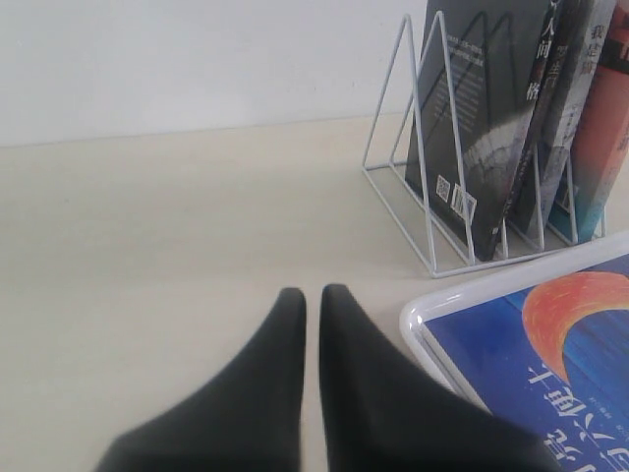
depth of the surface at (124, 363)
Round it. 35 cm.
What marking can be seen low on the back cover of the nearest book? It has a white barcode label.
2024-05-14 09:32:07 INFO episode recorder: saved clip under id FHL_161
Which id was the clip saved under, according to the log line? FHL_161
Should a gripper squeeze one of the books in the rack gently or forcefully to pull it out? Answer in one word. Gently
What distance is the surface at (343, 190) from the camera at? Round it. 53 cm.
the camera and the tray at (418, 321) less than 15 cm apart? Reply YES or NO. NO.
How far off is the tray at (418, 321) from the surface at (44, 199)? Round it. 42 cm.
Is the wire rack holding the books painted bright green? No, the rack is white.
